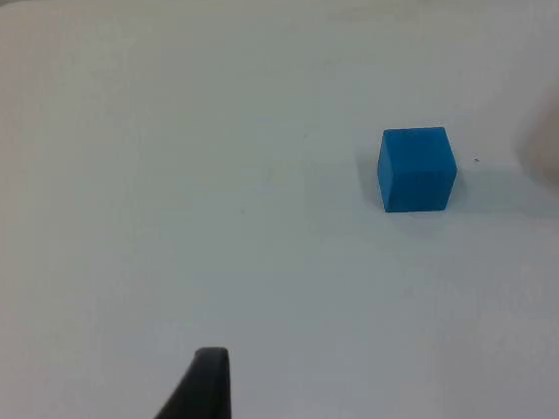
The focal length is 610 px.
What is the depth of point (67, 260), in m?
0.486
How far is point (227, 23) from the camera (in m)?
0.698
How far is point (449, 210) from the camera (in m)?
0.506
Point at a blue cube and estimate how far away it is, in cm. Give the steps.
Pixel: (416, 162)
Endpoints: (415, 128), (418, 210)
Apparent span = sqrt((418 - 415)**2 + (210 - 128)**2) = 82 px
Actual span ~ 6.7 cm
Depth = focal length * actual span / apparent span = 610 * 6.7 / 82 = 49.8 cm
